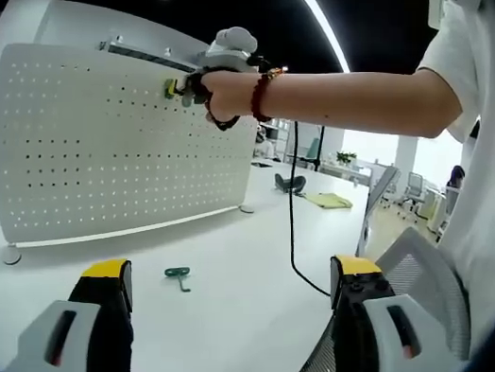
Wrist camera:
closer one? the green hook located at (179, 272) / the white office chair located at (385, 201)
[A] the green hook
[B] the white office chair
A

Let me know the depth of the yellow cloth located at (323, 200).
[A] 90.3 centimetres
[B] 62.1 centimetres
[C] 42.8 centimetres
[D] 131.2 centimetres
A

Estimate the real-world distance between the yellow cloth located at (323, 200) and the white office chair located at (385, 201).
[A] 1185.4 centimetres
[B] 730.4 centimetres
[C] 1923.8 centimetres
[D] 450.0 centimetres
D

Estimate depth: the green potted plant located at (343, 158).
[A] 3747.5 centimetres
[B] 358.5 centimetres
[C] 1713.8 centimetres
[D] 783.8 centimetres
B

